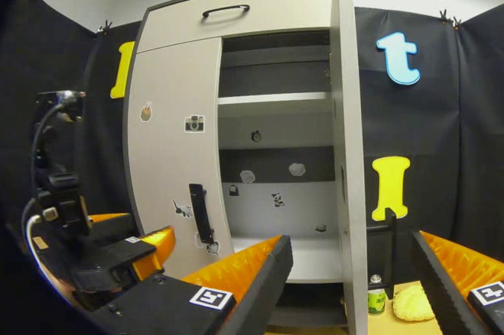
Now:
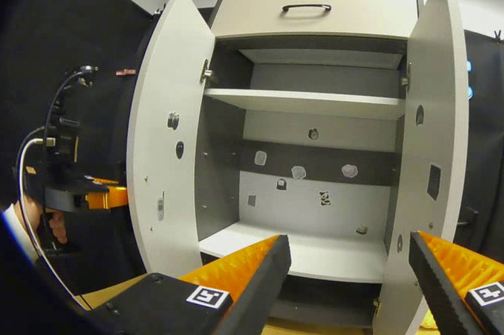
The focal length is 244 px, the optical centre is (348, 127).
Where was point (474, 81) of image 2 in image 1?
[419, 62]
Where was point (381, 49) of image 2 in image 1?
[306, 42]
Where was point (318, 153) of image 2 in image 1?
[265, 155]
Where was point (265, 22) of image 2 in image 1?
[186, 30]
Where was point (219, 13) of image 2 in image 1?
[145, 27]
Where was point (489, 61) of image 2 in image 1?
[436, 41]
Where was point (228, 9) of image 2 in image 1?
[153, 22]
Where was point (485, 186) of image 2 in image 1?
[445, 168]
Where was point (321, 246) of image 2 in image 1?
hidden
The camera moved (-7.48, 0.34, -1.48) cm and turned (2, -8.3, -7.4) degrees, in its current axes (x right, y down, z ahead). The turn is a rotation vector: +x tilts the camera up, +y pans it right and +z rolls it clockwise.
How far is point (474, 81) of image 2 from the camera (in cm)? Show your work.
Same point in image 1: (419, 62)
Lens distortion: too large to triangulate
Depth by eye ≈ 102.8 cm
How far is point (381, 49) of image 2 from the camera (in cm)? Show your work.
Same point in image 1: (306, 42)
Lens distortion: too large to triangulate
Depth by eye ≈ 56.6 cm
